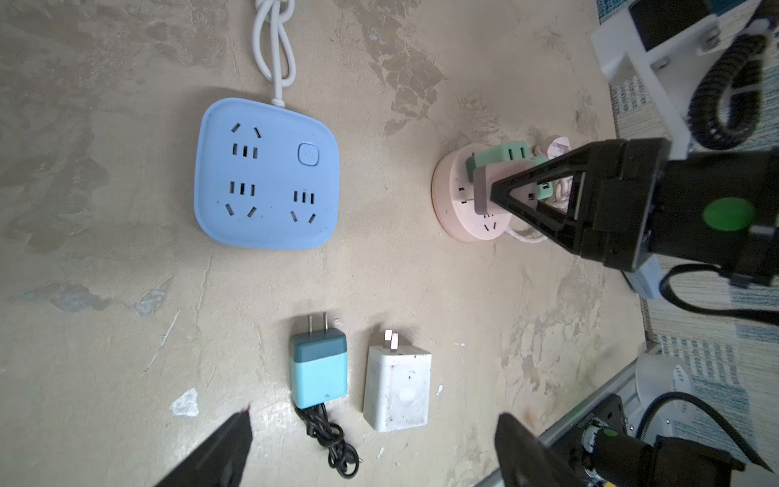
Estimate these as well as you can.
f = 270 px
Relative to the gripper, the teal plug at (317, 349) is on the left.
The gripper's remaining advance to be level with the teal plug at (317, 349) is 0.09 m.
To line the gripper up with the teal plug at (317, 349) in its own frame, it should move 0.04 m left and 0.08 m down.
